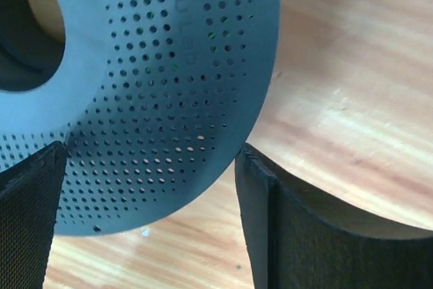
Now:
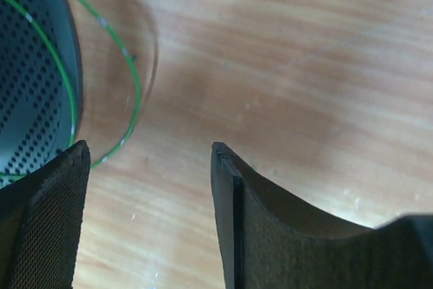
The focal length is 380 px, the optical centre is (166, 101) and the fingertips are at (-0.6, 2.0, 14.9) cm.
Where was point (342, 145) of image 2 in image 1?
[335, 50]
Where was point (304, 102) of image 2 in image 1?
[307, 11]
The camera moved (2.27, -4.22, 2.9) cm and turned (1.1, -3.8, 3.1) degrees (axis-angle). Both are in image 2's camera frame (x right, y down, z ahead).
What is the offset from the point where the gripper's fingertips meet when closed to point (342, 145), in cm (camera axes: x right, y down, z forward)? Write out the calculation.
In image 1: (335, 50)
Lens distortion: small
Corrected for the turn = (335, 50) rotated by (-1.1, 3.8, -3.1) degrees = (363, 46)
Disparity in y = 46 − 145 = -99 px
Pixels from centre = 46 − 101 = -55 px
Depth = (focal length × move down − pixels from centre × move ahead) / disparity = (380 × (-4.22) − (-55) × 2.9) / (-99) = (-1603.6 − (-159.5)) / (-99) = -1444.1 / (-99) = 14.6 cm
Right of the camera = (x − centre x) × depth / focal length = (342 − 166) × 14.6 / 380 = 6.8 cm
Down from the camera = (y − centre y) × depth / focal length = (145 − 101) × 14.6 / 380 = 1.7 cm
Offset = (right, down, depth) − fingertips = (6.8, 1.7, 14.6) − (-0.6, 2.0, 14.9) = (7.4, -0.3, -0.3) cm
Would the fingertips close on that exact spot? no
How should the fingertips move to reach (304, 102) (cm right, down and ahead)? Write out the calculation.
In image 1: (307, 11)
Lens distortion: small
Corrected for the turn = (307, 11) rotated by (-1.1, 3.8, -3.1) degrees = (331, 8)
Disparity in y = 8 − 102 = -94 px
Pixels from centre = 8 − 101 = -93 px
Depth = (focal length × move down − pixels from centre × move ahead) / disparity = (380 × (-4.22) − (-93) × 2.9) / (-94) = (-1603.6 − (-269.7)) / (-94) = -1333.9 / (-94) = 14.2 cm
Right of the camera = (x − centre x) × depth / focal length = (304 − 166) × 14.2 / 380 = 5.2 cm
Down from the camera = (y − centre y) × depth / focal length = (102 − 101) × 14.2 / 380 = 0.0 cm
Offset = (right, down, depth) − fingertips = (5.2, 0.0, 14.2) − (-0.6, 2.0, 14.9) = (5.8, -2.0, -0.7) cm
Would the fingertips close on that exact spot? no
